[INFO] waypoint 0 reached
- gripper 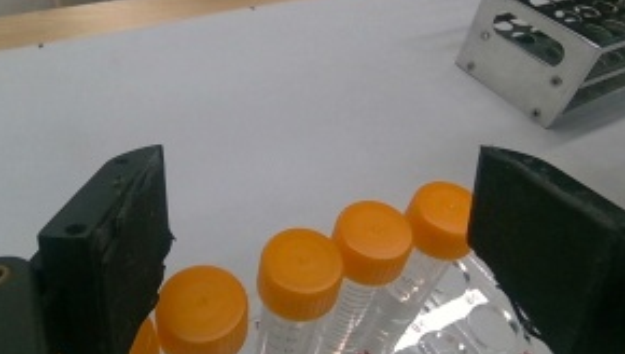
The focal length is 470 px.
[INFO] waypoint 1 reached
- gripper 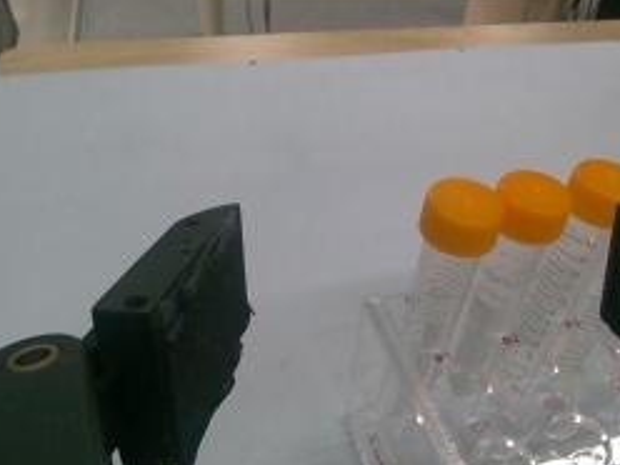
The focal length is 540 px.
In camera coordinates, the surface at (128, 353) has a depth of 70 millimetres.
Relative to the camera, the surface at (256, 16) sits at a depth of 1595 millimetres.
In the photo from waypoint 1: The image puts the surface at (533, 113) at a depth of 418 millimetres.
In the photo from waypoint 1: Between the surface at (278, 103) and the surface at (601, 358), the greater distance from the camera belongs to the surface at (278, 103).
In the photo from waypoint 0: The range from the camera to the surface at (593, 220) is 73 millimetres.
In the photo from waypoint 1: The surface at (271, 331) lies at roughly 250 millimetres from the camera.
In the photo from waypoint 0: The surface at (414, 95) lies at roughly 386 millimetres from the camera.
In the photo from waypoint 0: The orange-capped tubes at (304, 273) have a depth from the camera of 110 millimetres.
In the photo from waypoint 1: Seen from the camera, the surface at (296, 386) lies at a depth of 229 millimetres.
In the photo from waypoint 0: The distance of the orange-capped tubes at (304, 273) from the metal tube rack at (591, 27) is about 338 millimetres.
